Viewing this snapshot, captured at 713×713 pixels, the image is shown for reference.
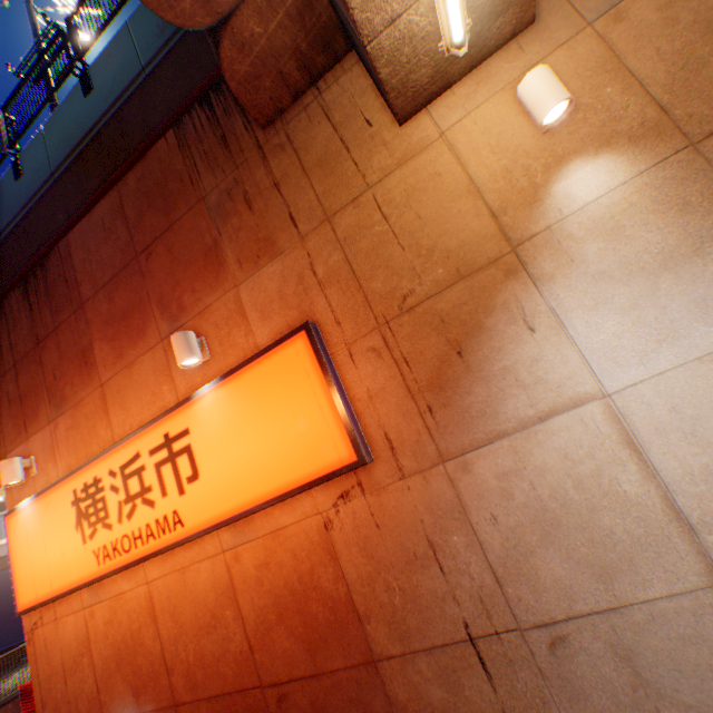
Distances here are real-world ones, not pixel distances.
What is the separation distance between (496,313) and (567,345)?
660 mm

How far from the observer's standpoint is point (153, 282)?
5.41 m

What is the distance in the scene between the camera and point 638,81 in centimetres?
306

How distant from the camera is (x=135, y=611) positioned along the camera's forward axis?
4.96m

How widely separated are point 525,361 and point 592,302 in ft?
2.39

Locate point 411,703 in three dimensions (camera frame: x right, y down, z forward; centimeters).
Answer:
(52, 329, 338)

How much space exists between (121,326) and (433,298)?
16.1 ft

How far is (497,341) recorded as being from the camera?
3342 mm

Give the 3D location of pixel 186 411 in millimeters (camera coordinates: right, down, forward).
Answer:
(-2204, 715, 4625)

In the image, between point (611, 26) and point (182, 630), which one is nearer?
point (611, 26)

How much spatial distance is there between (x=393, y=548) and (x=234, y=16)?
18.9ft

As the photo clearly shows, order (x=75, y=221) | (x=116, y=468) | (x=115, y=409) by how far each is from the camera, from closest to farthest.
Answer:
(x=116, y=468)
(x=115, y=409)
(x=75, y=221)

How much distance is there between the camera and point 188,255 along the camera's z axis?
514cm

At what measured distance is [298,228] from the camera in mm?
4391

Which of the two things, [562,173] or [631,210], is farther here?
[562,173]

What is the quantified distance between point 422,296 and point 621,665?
135 inches

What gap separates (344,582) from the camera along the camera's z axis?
3.75 metres

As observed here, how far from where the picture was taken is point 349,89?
14.0 feet

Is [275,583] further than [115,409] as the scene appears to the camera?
No

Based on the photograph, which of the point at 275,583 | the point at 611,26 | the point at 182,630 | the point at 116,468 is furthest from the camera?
the point at 116,468

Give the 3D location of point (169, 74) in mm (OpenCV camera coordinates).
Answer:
(-3032, -4589, 5793)

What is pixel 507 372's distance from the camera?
3.28 m

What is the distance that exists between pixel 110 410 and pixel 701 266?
7248 mm
